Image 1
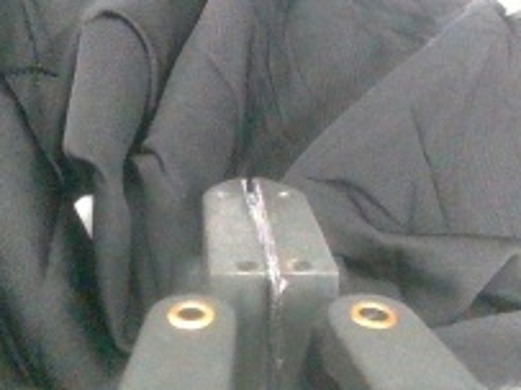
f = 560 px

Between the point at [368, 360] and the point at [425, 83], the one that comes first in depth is the point at [368, 360].
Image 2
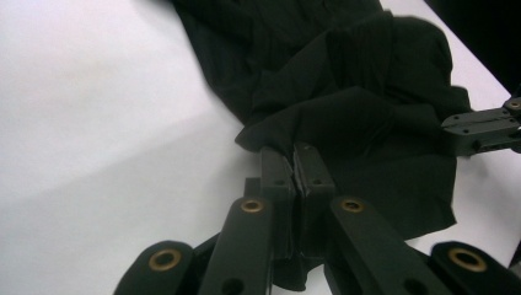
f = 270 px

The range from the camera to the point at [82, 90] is 14 centimeters.
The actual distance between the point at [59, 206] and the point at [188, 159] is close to 6 centimeters.
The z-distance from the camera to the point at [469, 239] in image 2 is 23 centimeters.
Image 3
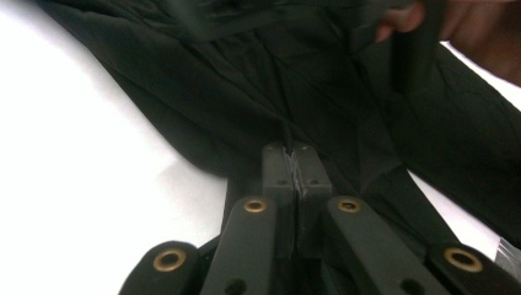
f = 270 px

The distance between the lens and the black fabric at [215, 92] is 15 centimeters.
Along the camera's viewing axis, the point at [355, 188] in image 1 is 14 centimeters out.
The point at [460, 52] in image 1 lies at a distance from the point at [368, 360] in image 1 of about 11 centimeters.
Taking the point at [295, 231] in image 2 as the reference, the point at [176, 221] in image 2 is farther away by 5 centimeters.
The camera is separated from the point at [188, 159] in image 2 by 15 centimeters.
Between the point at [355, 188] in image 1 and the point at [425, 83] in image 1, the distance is 4 centimeters.
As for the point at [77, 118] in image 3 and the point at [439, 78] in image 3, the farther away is the point at [439, 78] in image 3.
